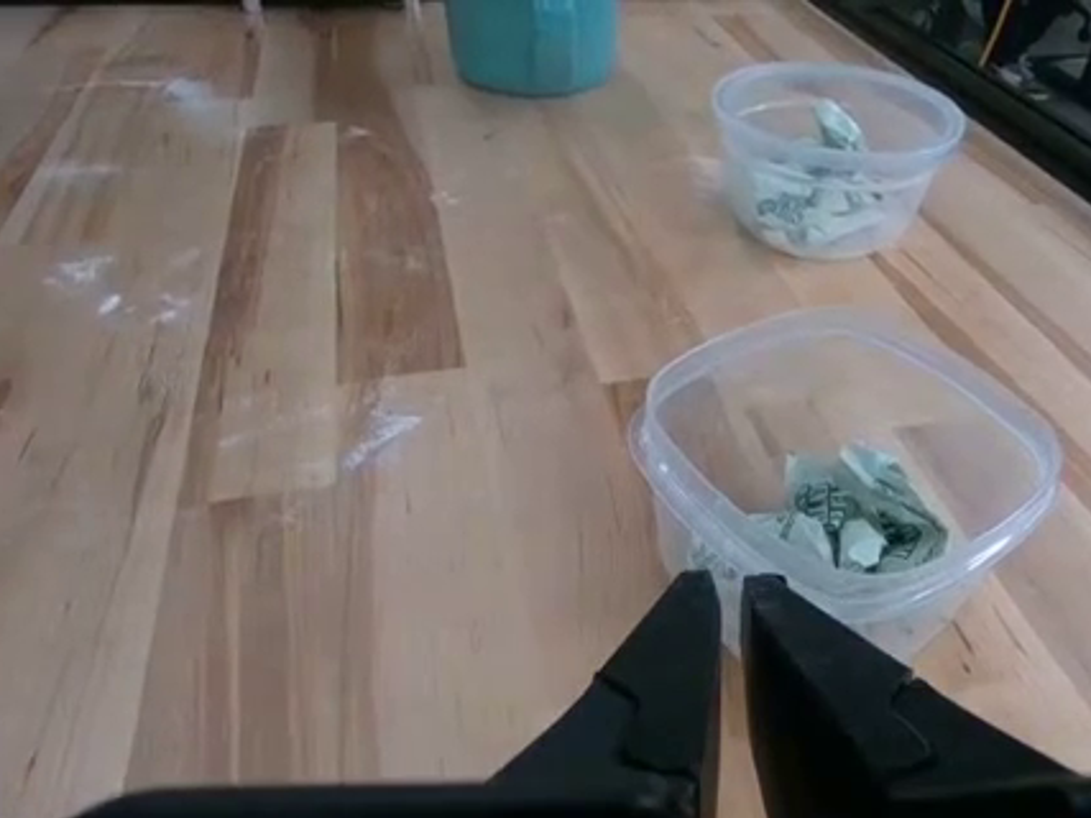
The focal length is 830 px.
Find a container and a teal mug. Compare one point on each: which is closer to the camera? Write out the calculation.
Container: at (813, 382), depth ≈ 29.6 cm
Teal mug: at (535, 47), depth ≈ 45.5 cm
Compare the depths: 29.6 < 45.5
Closer to the camera: container
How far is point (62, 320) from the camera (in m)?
0.30
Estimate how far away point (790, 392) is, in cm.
29.2
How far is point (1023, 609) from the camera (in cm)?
22.7
